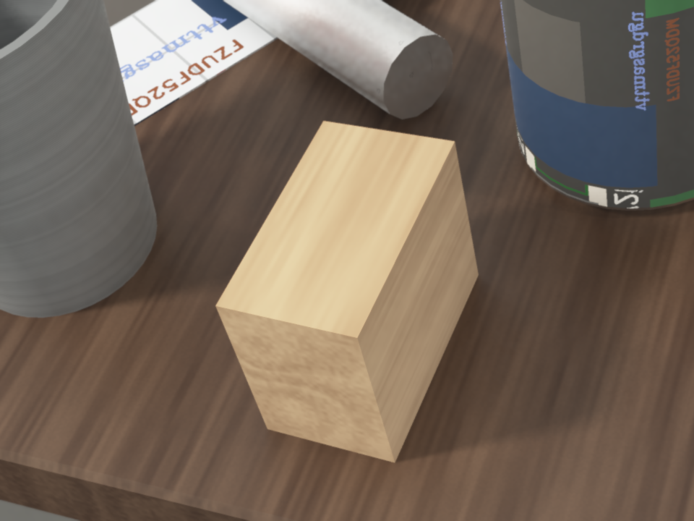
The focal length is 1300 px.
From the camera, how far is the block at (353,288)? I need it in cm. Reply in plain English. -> Somewhere near 28.3 cm.
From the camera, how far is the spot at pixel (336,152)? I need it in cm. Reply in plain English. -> Somewhere near 31.2 cm.
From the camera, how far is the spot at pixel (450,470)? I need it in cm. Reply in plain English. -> Somewhere near 30.6 cm.
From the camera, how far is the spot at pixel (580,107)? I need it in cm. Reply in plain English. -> Somewhere near 32.0 cm.
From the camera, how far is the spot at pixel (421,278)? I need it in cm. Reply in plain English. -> Somewhere near 30.3 cm.
